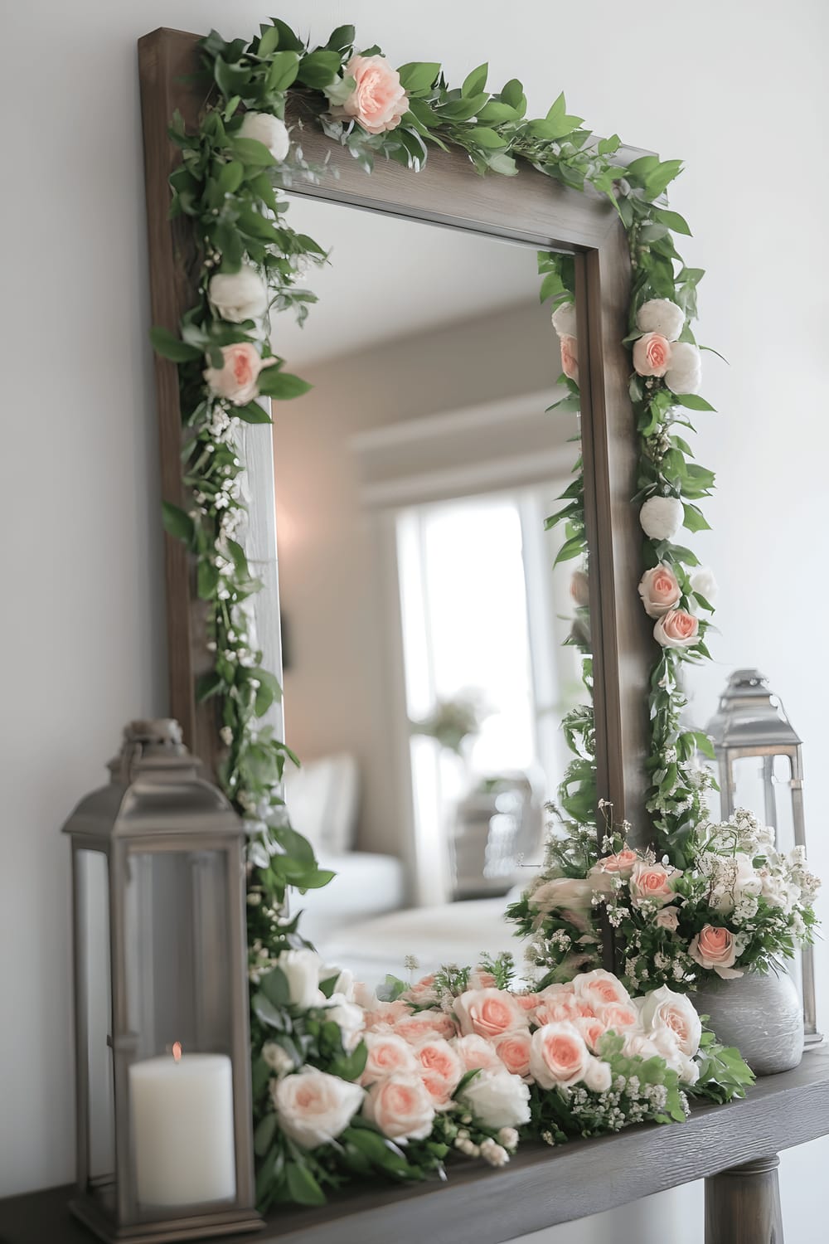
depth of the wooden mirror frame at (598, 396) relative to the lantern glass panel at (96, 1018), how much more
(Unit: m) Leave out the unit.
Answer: 0.38
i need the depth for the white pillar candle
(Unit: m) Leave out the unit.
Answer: 1.34
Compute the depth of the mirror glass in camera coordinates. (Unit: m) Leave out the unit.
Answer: 1.70
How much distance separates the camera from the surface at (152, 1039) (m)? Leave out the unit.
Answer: 1.36
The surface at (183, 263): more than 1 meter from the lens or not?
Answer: yes
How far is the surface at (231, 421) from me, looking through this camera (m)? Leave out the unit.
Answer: 1.51
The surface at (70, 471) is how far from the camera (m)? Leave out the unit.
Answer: 1.50
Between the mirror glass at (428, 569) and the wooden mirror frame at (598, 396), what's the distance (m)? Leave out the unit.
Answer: 0.25
